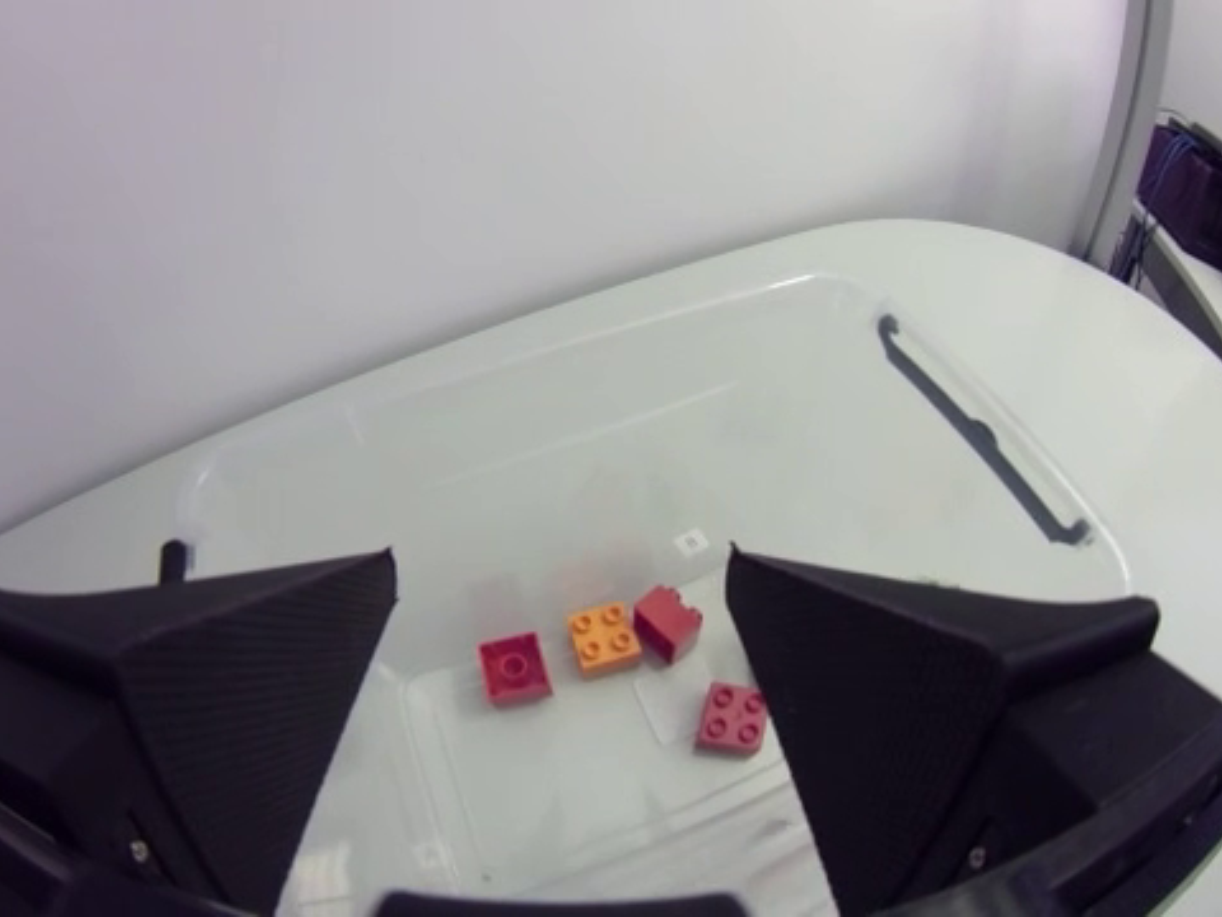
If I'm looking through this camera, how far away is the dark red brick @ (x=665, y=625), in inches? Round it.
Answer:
11
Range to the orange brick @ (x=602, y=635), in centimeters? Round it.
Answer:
28
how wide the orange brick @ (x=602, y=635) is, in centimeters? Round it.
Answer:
3
